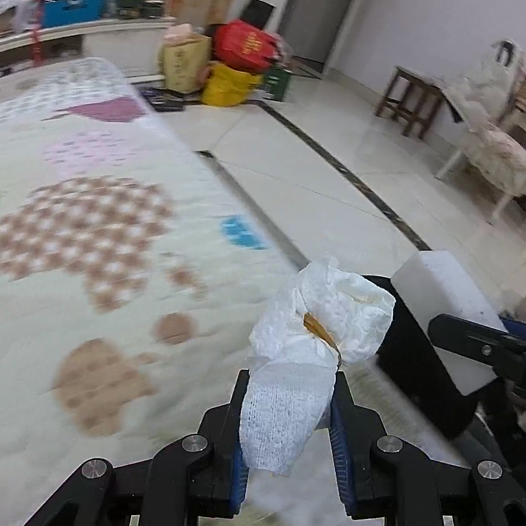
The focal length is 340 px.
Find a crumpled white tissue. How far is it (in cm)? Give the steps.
Location: (322, 322)
Opposite edges: (251, 331), (333, 390)
Size in the image = √((333 − 251)² + (390 − 331)²) = 101 px
True size ≈ 3.3 cm
Depth = focal length × true size / size in the image = 340 × 3.3 / 101 = 11.1 cm
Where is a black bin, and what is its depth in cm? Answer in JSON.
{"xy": [425, 366], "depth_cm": 18.2}
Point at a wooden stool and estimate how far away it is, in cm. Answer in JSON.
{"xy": [409, 95], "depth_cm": 221.6}
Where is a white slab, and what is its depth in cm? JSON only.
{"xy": [453, 306], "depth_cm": 17.3}
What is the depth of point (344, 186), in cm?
135.7
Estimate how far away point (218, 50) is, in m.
1.329
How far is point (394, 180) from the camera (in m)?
1.578
